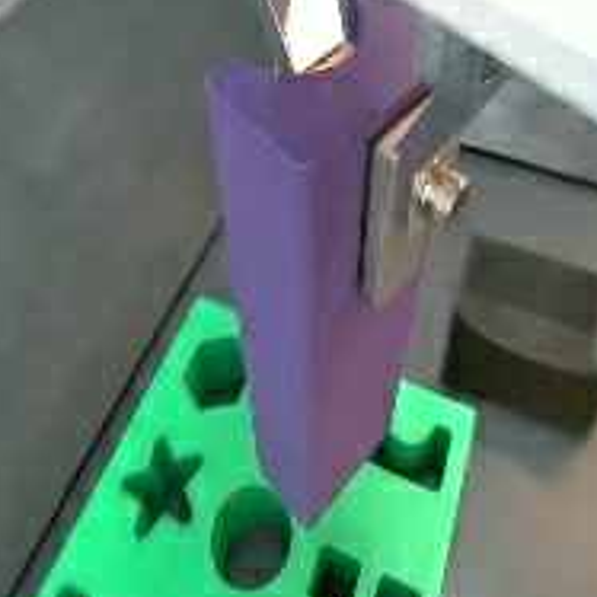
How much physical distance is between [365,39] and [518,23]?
3.09 inches

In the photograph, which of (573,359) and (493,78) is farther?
(573,359)

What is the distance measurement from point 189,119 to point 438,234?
0.263 m

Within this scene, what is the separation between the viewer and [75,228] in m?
0.420

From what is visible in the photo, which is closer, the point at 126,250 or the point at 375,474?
the point at 375,474

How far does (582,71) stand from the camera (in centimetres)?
6.5

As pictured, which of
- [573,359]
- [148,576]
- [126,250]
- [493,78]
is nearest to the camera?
[493,78]

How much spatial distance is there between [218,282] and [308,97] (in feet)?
1.226

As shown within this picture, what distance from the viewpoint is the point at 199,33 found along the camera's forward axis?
0.526 meters

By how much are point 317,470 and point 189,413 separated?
0.181 m

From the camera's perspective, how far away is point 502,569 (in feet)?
1.104

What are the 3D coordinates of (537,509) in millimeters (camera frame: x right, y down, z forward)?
(178, 118, 356)

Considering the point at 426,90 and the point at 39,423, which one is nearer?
the point at 426,90

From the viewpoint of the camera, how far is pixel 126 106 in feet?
1.516

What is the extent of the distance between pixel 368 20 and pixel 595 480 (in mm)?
340

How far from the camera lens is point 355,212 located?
137 mm

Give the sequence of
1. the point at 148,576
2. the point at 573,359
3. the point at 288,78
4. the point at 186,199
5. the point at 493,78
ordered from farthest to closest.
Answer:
the point at 186,199
the point at 573,359
the point at 148,576
the point at 288,78
the point at 493,78

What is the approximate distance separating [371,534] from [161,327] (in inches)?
10.03

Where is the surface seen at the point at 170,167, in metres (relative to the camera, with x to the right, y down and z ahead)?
(-0.121, -0.093, 0.490)

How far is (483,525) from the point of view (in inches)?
13.93

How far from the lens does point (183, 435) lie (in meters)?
0.356

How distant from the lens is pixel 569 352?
0.417 metres

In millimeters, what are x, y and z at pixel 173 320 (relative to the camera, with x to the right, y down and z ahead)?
(-116, 16, 473)
